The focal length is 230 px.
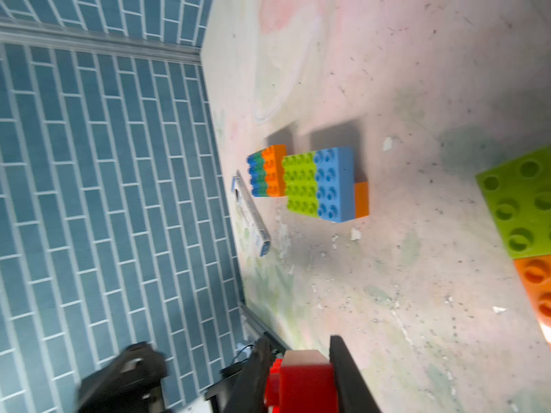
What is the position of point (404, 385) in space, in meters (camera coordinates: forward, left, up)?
(0.218, -0.130, -0.168)

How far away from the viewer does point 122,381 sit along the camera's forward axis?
0.20 meters

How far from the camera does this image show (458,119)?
5.90 inches

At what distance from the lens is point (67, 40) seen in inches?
23.90

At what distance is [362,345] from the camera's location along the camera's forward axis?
10.55 inches

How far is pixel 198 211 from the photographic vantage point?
0.73 m

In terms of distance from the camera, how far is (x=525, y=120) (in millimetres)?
120

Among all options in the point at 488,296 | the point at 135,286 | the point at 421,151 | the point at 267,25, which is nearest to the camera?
the point at 488,296

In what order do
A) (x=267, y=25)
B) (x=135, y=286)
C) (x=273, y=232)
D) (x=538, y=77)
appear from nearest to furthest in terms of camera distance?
(x=538, y=77), (x=267, y=25), (x=273, y=232), (x=135, y=286)

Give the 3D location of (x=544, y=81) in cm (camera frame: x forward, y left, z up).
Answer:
(11.2, -14.2, 6.2)

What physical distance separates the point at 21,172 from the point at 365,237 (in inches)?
29.22

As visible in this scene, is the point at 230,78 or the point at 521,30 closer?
the point at 521,30

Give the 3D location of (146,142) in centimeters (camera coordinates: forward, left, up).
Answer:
(68.2, 35.3, 16.4)

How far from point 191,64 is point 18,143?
0.45 m

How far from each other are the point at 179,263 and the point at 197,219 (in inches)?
5.09

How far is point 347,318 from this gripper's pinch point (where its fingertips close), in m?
0.23

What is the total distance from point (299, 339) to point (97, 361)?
1.754 ft

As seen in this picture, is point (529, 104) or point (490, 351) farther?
point (490, 351)

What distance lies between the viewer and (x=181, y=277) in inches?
27.61

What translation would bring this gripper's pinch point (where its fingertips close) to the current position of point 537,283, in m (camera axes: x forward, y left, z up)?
(0.010, -0.121, 0.018)

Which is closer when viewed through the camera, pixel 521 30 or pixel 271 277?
pixel 521 30

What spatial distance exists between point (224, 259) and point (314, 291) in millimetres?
468

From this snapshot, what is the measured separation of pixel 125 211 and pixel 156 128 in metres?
0.23

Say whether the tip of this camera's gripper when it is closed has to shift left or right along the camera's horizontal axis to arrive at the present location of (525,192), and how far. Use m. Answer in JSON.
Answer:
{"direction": "right", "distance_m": 0.120}

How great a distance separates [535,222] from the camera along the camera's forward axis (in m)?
0.10

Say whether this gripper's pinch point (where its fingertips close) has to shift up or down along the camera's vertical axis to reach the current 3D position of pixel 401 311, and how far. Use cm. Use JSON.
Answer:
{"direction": "down", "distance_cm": 4.1}

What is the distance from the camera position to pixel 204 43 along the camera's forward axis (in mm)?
718
